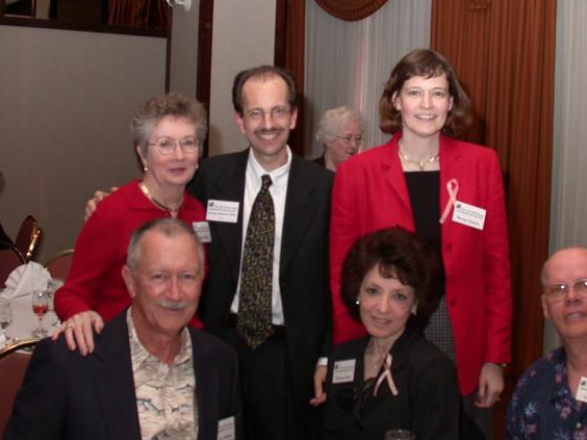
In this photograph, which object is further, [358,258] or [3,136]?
[3,136]

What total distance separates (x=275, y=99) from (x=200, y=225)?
44 centimetres

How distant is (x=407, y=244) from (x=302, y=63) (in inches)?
246

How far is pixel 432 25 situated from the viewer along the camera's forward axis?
7.10 meters

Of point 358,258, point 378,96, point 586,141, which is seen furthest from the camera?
point 378,96

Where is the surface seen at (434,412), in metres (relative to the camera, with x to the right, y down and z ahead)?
(0.37, 0.51, 2.62)

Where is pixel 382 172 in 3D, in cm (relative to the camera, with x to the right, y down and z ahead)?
(28, -15, 304)

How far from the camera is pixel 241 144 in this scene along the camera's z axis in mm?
6523

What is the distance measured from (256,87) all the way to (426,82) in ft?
1.70

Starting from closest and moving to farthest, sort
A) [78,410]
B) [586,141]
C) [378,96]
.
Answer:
[78,410]
[586,141]
[378,96]

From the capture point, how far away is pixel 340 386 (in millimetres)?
2751

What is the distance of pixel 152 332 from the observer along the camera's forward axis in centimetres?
241

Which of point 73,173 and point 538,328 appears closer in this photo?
point 538,328

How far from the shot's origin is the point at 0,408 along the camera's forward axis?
3282 millimetres

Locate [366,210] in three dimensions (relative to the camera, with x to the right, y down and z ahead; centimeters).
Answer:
(23, -3, 304)

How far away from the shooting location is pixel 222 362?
2.50 metres

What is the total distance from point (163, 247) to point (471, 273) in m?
1.06

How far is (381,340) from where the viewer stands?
2.77 metres

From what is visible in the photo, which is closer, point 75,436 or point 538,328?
point 75,436

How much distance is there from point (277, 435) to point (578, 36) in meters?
3.94

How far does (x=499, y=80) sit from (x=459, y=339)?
3.90 m

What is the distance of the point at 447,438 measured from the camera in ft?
8.50

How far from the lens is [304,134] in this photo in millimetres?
8780
